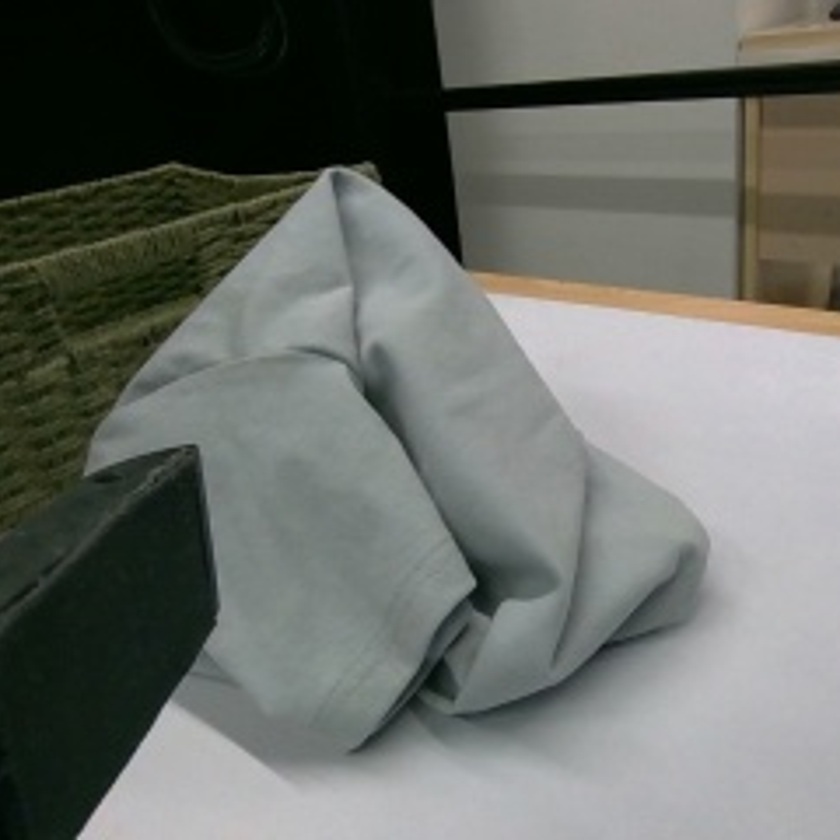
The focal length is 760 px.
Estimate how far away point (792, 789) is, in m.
0.204
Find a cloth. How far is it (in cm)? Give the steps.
Location: (421, 474)
Edges: (197, 312), (542, 684)
Span in the image = √((542 − 197)² + (684 − 312)²) = 507 px
Actual span ≈ 17.4 cm
Depth = focal length × actual span / span in the image = 760 × 17.4 / 507 = 26.1 cm
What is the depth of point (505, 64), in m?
1.630
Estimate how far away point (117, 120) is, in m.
1.375
